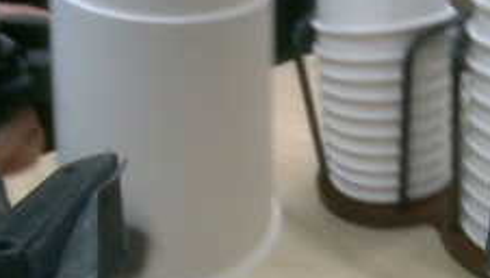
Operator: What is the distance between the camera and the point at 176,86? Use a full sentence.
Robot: Relative to the camera, the point at 176,86 sits at a depth of 0.129 m.
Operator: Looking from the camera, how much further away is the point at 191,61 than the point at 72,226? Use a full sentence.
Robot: The point at 191,61 sits deeper in the scene than the point at 72,226, by 0.053 m.
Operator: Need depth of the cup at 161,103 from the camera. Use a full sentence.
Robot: The camera is separated from the cup at 161,103 by 0.131 m.
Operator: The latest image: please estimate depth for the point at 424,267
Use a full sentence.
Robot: The range from the camera to the point at 424,267 is 0.272 m.
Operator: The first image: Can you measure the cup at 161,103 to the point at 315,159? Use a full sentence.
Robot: The estimated distance from the point at 315,159 to the cup at 161,103 is 0.286 m.
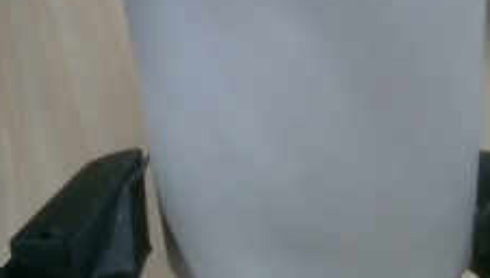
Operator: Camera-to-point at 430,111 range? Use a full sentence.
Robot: The camera is separated from the point at 430,111 by 0.066 m.
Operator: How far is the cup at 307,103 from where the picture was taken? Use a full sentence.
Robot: In this image, the depth of the cup at 307,103 is roughly 0.064 m.
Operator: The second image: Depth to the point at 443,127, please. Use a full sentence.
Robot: The point at 443,127 has a depth from the camera of 0.068 m.
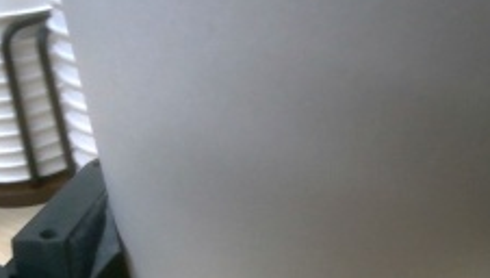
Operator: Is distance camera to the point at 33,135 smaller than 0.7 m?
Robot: yes
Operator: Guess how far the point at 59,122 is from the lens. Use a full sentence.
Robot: From the viewpoint of this photo, the point at 59,122 is 0.309 m away.
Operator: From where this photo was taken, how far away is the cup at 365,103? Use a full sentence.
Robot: The picture puts the cup at 365,103 at a depth of 0.040 m.
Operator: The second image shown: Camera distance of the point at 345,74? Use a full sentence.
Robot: The distance from the camera to the point at 345,74 is 0.063 m.
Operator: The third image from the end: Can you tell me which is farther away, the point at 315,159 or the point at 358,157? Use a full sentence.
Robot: In terms of distance to the camera, between the point at 315,159 and the point at 358,157 the larger belongs to the point at 315,159.
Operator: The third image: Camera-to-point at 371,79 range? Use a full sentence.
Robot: From the lens, the point at 371,79 is about 0.038 m away.
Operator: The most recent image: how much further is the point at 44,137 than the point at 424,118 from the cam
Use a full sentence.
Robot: How much farther the point at 44,137 is than the point at 424,118 from the camera: 0.297 m.
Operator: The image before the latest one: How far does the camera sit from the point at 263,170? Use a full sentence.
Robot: Relative to the camera, the point at 263,170 sits at a depth of 0.067 m.
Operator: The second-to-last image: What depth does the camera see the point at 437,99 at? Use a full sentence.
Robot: The range from the camera to the point at 437,99 is 0.066 m.
